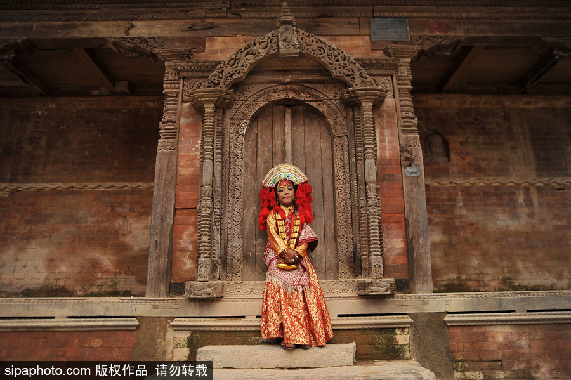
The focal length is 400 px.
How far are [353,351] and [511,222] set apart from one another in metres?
5.43

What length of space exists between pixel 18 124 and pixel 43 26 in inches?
128

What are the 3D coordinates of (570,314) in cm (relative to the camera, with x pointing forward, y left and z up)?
(481, -341, -149)

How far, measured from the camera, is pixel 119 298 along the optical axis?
16.2 ft

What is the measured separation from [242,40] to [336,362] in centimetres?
455

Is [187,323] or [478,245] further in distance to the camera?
[478,245]

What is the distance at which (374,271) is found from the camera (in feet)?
16.1

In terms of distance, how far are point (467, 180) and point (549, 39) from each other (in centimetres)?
298

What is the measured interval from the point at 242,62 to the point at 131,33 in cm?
192

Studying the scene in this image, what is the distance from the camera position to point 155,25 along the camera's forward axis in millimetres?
6121

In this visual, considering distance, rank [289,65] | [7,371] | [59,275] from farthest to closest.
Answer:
1. [59,275]
2. [289,65]
3. [7,371]

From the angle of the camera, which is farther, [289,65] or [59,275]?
[59,275]

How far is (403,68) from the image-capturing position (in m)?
5.86

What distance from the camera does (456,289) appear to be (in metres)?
7.72

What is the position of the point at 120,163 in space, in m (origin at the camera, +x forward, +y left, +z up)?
(8.28, 3.38, 0.55)

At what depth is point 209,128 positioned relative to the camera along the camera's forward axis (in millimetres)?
5383

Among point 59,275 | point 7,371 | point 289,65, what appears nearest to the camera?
point 7,371

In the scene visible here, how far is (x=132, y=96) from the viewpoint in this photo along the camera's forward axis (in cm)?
852

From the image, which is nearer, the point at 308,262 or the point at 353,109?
the point at 308,262

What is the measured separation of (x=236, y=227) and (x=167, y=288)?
45.5 inches

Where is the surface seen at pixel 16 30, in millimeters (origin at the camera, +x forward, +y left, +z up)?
(6172, 4116, 2449)

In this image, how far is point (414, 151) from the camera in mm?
5500

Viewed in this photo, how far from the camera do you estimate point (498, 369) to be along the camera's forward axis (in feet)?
15.4
